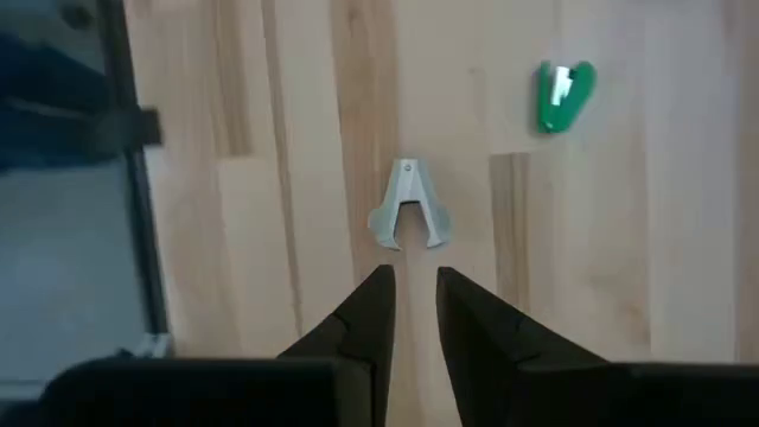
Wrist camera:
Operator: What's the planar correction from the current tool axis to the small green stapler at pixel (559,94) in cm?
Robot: right: 8.5 centimetres / up: 4.4 centimetres
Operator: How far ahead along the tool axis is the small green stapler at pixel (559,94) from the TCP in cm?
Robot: 12.1 centimetres
